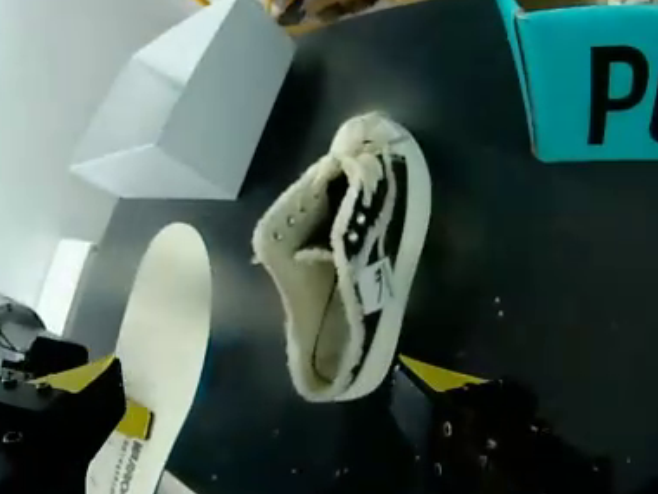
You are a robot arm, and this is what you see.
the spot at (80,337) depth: 58.4 cm.
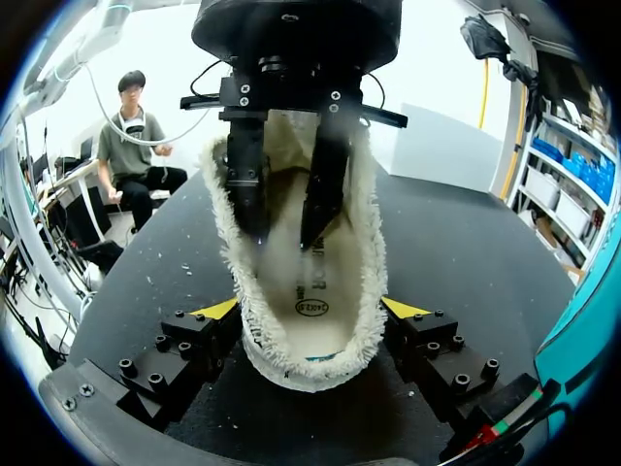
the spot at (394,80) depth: 117.6 cm.
